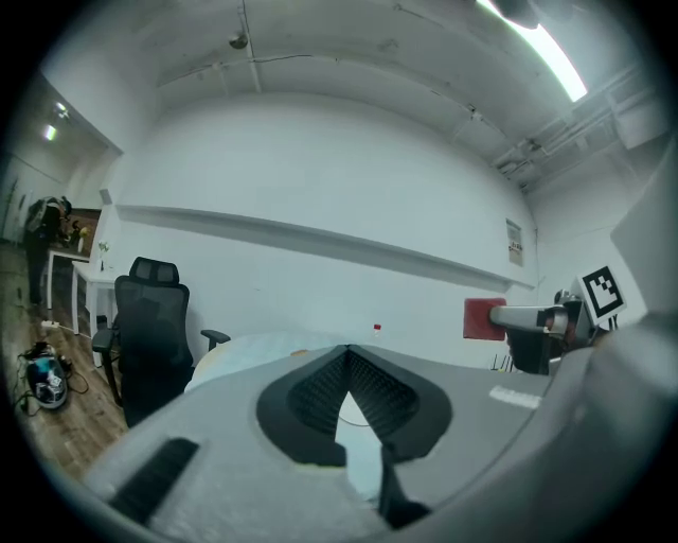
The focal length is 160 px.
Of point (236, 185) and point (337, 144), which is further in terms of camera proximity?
point (337, 144)

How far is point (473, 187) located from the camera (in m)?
1.328

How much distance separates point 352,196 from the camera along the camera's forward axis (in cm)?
112.7

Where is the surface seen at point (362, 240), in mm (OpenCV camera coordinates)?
(163, -226, 1162)

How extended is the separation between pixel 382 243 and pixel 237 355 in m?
1.104

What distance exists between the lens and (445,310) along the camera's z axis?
1331mm

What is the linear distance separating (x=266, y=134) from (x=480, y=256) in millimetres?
2282

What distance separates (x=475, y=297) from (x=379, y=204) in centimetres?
139.7

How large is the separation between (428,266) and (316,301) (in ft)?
3.353

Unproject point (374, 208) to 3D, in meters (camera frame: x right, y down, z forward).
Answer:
(0.253, -0.469, 1.144)

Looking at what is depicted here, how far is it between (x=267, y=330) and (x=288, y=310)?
9.21 inches

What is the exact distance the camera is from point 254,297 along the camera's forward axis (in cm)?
112.8

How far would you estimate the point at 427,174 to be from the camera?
4.078 ft

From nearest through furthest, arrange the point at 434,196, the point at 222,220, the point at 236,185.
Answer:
the point at 236,185 < the point at 222,220 < the point at 434,196

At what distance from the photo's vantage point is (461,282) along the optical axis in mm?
1377

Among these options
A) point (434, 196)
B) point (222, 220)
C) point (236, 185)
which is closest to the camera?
point (236, 185)

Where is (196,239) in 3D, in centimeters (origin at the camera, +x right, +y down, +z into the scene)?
(-123.9, -27.2, 108.7)

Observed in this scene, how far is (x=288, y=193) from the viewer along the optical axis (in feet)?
3.502

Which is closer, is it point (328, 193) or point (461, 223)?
point (328, 193)

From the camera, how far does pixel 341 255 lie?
123.8cm

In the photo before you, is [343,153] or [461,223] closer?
[343,153]

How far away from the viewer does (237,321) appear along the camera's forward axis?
3.595ft

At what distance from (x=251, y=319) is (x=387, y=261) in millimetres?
1174
